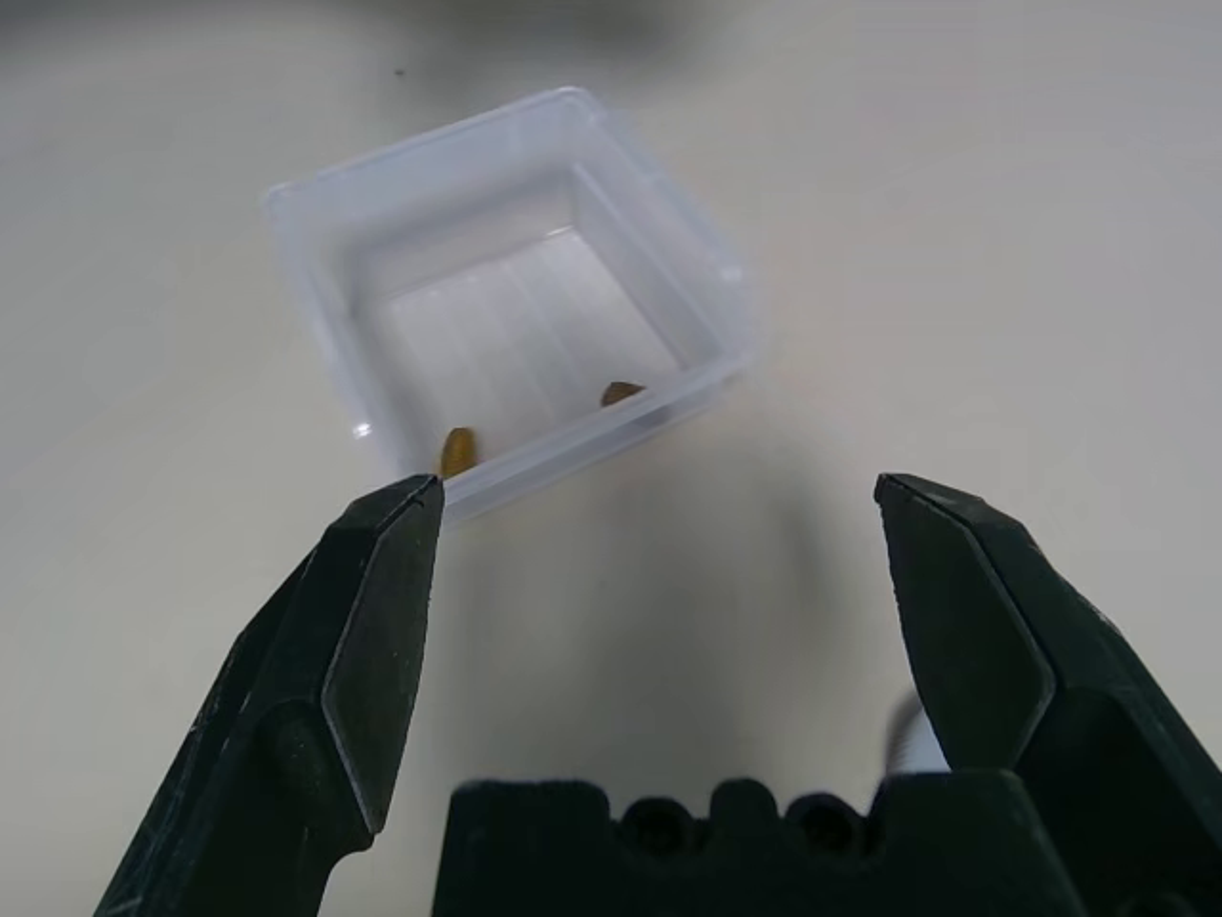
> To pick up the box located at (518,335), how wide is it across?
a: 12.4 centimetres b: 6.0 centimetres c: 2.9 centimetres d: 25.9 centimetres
a
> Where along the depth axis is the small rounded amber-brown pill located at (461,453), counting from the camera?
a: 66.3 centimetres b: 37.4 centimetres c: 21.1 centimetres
c
